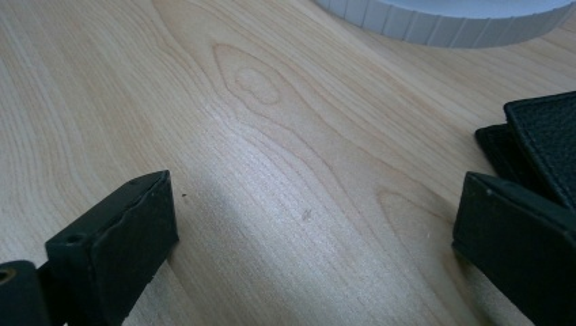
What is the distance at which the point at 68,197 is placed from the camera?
102mm

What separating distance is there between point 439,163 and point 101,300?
10.9cm

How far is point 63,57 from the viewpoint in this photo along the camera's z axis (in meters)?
0.133

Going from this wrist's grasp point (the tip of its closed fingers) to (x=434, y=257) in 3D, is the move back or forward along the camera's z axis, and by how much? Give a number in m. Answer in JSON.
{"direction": "back", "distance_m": 0.019}

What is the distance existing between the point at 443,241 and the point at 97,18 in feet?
0.597

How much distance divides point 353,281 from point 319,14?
0.124 m

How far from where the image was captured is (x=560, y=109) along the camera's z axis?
95 millimetres

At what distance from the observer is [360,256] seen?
0.307 feet

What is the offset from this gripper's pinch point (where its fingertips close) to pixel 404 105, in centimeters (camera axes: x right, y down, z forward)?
(3.9, -3.0, 0.8)

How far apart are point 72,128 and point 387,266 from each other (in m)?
0.127

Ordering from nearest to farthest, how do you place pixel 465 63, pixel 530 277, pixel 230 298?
pixel 530 277, pixel 230 298, pixel 465 63

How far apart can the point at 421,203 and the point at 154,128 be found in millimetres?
103

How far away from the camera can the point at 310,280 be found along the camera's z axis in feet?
0.296

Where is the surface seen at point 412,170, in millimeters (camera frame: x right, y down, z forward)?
(45, 3, 107)

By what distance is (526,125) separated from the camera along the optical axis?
0.306 feet

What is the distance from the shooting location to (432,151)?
0.111 m

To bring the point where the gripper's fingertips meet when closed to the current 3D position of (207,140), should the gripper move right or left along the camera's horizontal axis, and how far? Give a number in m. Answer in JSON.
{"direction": "left", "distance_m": 0.040}

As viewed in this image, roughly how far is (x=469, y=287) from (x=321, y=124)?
73 millimetres

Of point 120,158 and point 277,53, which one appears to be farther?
point 277,53

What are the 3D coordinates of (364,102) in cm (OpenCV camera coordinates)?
(3.2, -2.5, 12.1)

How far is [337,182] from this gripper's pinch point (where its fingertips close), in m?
0.012

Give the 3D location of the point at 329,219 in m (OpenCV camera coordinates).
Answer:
(0.014, 0.019, 0.099)

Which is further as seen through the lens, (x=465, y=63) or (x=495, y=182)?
(x=465, y=63)

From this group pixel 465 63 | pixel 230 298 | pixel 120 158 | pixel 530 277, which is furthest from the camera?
pixel 465 63

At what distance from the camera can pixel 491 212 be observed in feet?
0.231

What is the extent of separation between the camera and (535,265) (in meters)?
0.061
